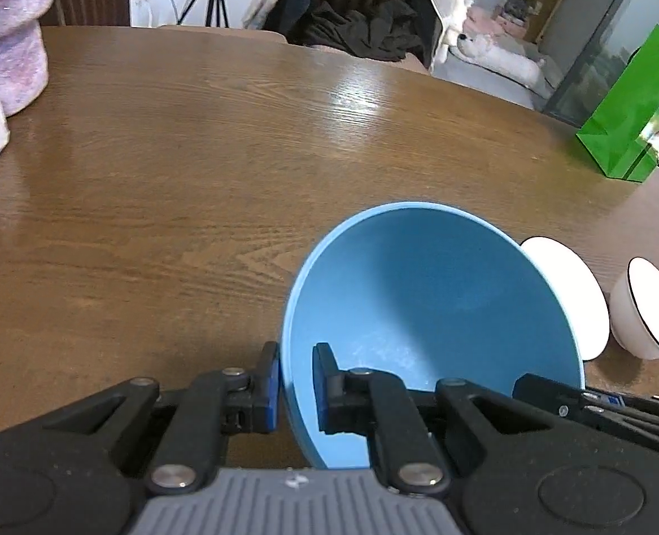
Depth estimate for the point at (609, 303), please. (Unit: cm)

39.3 cm.

please estimate depth for the blue bowl at (431, 318)
(Unit: cm)

22.8 cm.

What's the range from the camera to the point at (156, 364)? (Unit: cm)

25.2 cm.

Range to the point at (218, 308)? (Unit: cm)

28.7 cm.

Which sits closer to the camera, the point at (467, 47) or the point at (187, 441), in this frame?

The point at (187, 441).

please estimate depth for the point at (551, 130)
(Unit: cm)

62.4 cm.

Find the distance between the point at (158, 521) and the camera. (Unit: cm)

4.6 cm.

